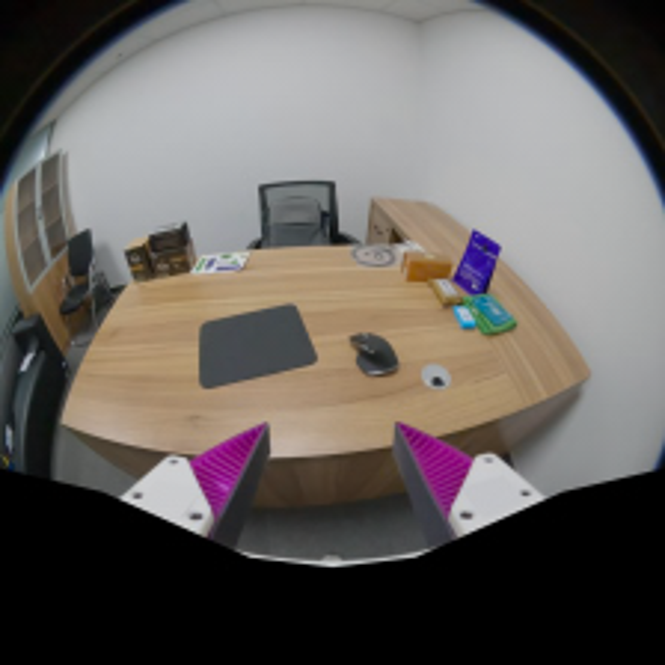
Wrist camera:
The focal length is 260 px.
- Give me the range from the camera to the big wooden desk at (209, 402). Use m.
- 0.453 m
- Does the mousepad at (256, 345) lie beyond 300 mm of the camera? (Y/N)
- Y
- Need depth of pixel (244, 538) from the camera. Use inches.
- 30.6 in
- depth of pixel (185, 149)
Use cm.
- 131.4 cm
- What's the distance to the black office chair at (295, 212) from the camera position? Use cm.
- 120.5 cm
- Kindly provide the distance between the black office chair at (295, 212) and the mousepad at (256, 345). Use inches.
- 35.4 in
